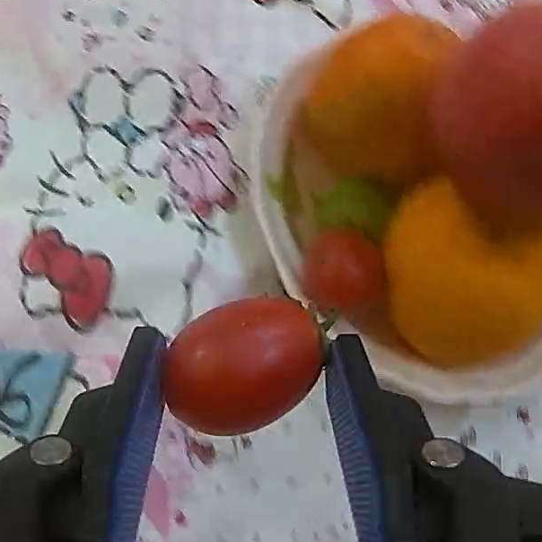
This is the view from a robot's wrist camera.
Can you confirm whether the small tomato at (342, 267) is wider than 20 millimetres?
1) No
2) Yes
2)
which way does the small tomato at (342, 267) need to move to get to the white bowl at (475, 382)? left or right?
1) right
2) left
1)
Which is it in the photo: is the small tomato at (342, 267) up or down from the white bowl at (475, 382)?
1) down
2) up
2)
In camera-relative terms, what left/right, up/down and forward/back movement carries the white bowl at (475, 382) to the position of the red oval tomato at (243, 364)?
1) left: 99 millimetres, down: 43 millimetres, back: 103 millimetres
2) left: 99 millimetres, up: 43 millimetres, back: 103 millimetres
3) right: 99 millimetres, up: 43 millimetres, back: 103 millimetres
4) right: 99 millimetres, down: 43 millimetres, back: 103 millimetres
2)
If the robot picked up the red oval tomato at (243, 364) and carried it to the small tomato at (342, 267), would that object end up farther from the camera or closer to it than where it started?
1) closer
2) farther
2)
